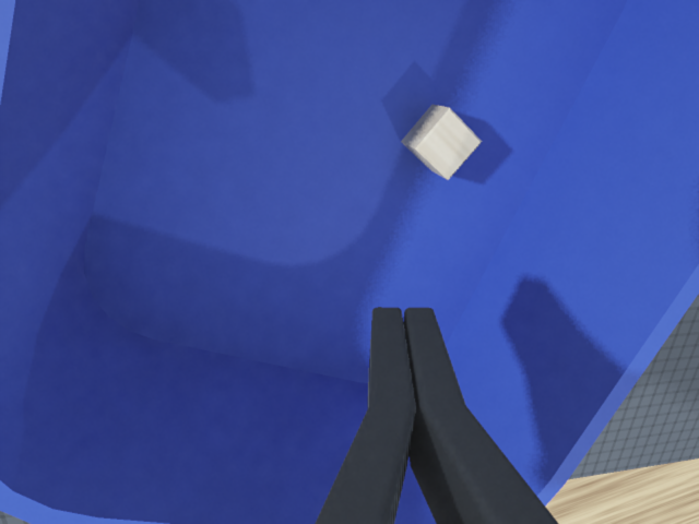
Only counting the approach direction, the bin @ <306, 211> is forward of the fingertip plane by 0.078 m.
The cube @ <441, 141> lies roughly 0.083 m from the fingertips.
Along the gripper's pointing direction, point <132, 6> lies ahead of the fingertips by 0.073 m.
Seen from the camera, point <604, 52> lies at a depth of 0.185 m.
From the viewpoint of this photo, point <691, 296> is 0.132 m away.
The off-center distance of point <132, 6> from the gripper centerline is 0.081 m to the left.
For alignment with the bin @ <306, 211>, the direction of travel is left.
